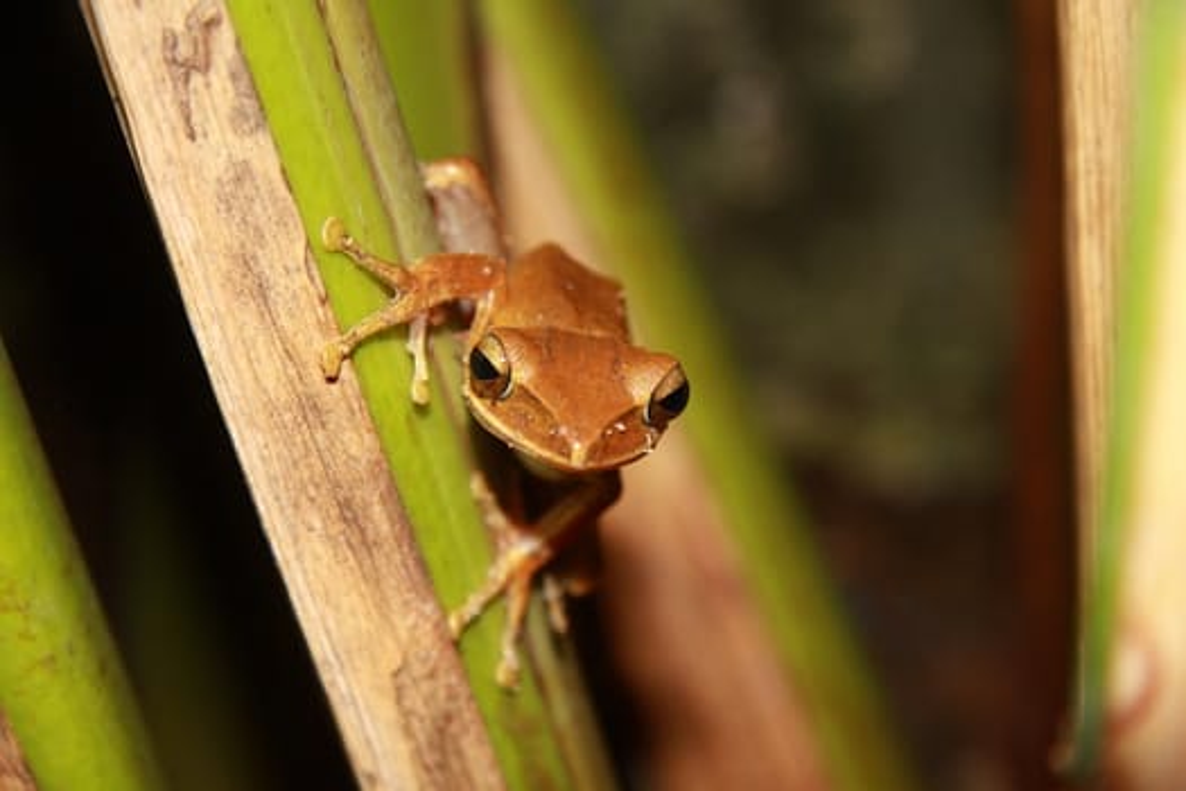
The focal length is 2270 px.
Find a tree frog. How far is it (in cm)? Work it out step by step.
Pixel: (532, 396)
Edges: (459, 161), (563, 627)
Span in the image = sqrt((563 - 459)^2 + (627 - 161)^2) = 477 px
Physical span ≈ 3.3 cm
Depth = focal length * physical span / span in the image = 2270 * 3.3 / 477 = 15.7 cm
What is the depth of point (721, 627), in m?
0.17
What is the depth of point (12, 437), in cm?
12.1
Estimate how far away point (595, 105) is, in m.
0.16
